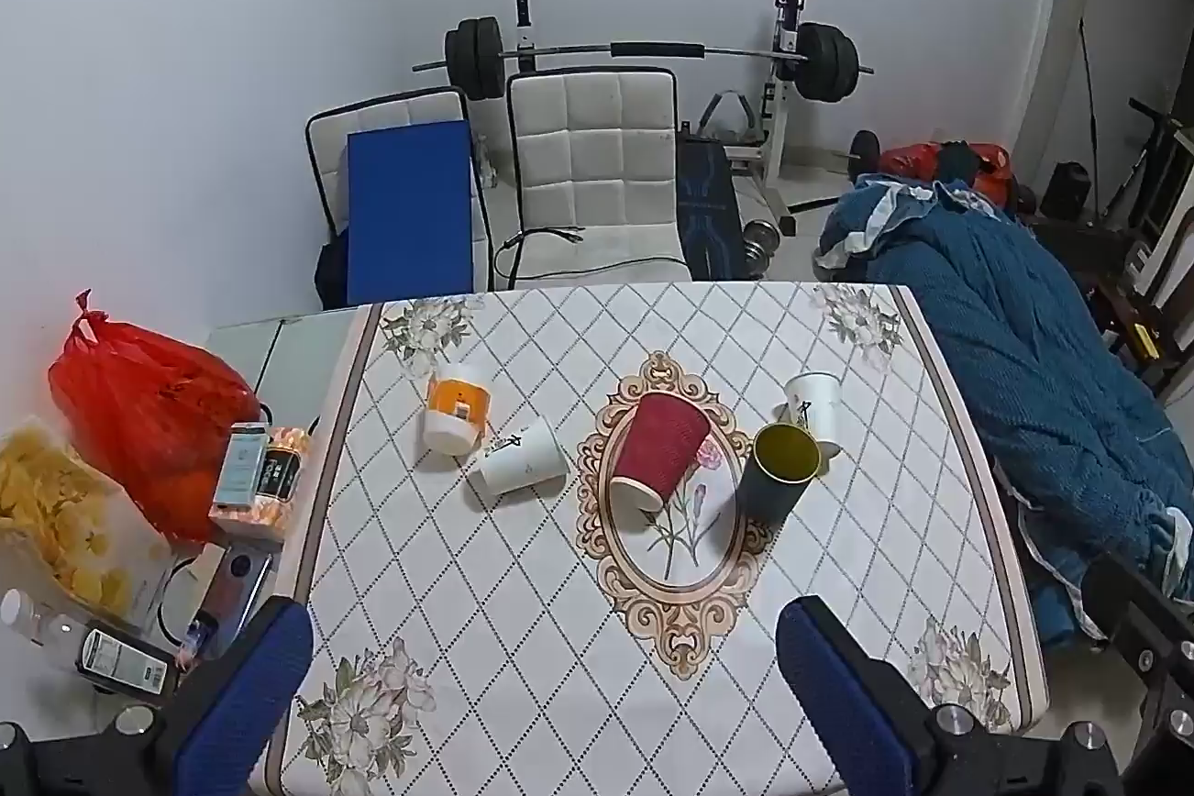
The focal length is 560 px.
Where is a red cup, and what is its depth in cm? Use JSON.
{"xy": [668, 429], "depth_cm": 59.5}
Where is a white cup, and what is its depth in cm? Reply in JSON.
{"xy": [521, 458], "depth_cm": 60.9}
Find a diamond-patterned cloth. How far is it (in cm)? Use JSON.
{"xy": [475, 682], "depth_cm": 53.1}
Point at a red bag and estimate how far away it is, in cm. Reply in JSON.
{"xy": [149, 404], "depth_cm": 56.9}
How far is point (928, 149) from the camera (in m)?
1.889
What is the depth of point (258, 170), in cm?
99.2
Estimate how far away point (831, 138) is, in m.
2.211
